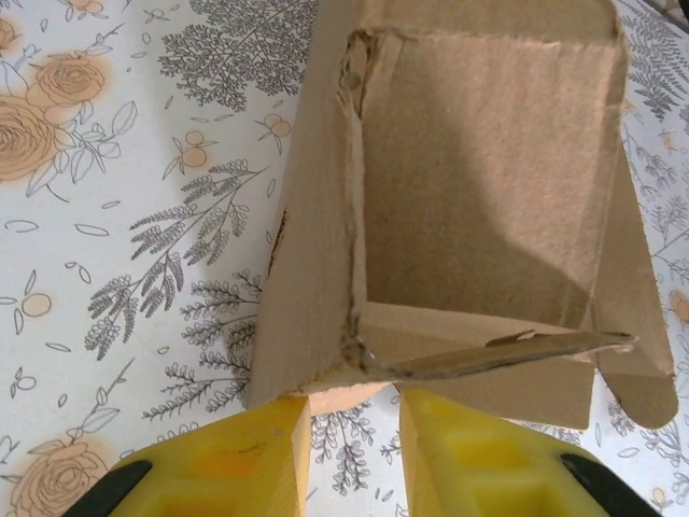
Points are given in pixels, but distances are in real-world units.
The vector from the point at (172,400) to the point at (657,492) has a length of twenty-three centimetres.
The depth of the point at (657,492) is twenty centimetres.
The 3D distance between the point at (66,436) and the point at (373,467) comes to eleven centimetres.
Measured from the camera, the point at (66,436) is fourteen centimetres away.
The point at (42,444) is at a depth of fourteen centimetres.
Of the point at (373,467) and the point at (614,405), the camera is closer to the point at (373,467).
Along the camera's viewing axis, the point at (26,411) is fourteen centimetres out.
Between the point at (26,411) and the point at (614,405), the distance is twenty-six centimetres.
